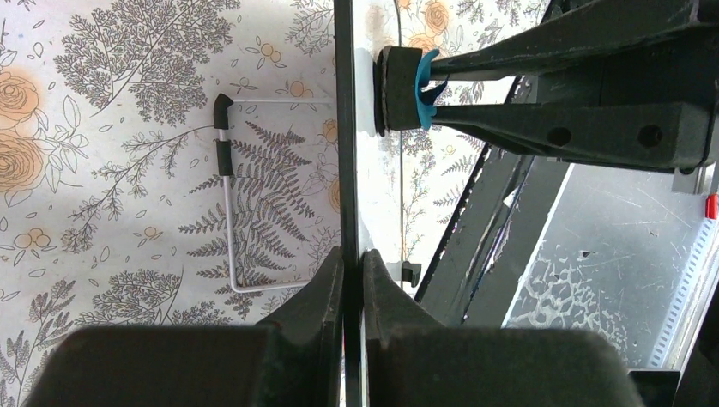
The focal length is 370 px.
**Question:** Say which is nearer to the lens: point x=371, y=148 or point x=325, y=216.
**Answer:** point x=371, y=148

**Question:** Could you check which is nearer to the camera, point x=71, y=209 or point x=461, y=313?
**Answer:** point x=71, y=209

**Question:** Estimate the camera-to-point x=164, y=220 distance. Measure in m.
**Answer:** around 0.269 metres

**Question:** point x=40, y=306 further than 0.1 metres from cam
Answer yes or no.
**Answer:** yes

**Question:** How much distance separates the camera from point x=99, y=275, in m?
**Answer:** around 0.255 metres

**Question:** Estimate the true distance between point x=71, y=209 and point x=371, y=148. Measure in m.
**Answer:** around 0.221 metres

